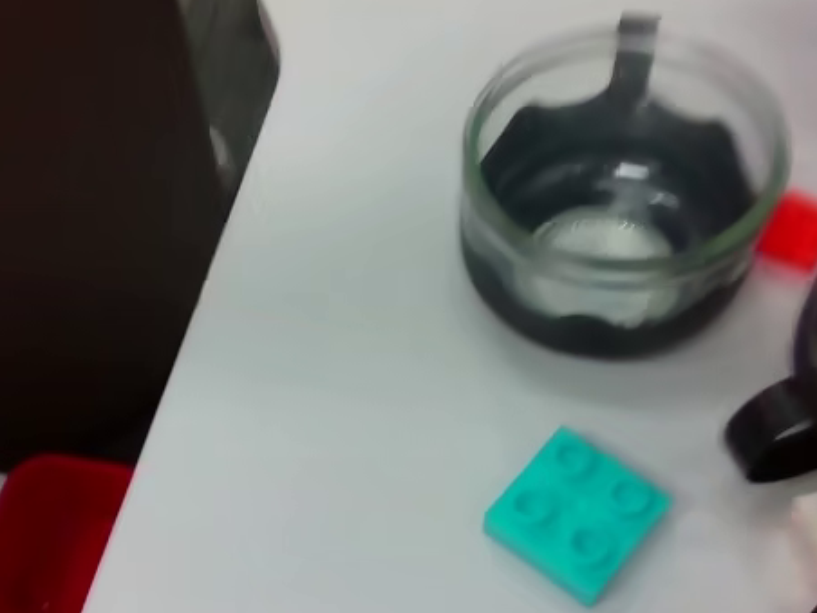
(1) Would the teal block go between two walls 0.06 metres apart?
Solution: yes
(2) Tell me the distance from the camera to the teal block. No need to be exact.
Solution: Around 0.25 metres.
